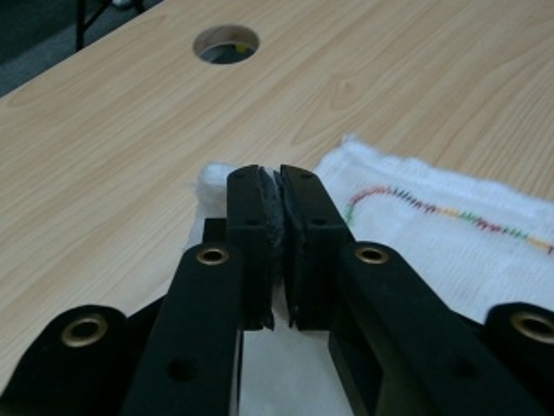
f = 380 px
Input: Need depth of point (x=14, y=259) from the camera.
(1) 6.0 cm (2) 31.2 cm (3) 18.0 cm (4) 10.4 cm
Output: (3) 18.0 cm
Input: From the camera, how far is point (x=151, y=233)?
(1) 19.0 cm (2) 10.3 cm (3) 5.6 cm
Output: (1) 19.0 cm
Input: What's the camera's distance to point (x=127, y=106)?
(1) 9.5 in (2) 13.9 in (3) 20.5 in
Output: (1) 9.5 in
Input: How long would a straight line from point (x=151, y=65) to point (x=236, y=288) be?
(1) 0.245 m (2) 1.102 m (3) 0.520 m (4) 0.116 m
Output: (1) 0.245 m
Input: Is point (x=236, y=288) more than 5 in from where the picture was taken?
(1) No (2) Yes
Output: (1) No
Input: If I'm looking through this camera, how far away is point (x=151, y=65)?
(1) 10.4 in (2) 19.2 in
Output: (1) 10.4 in
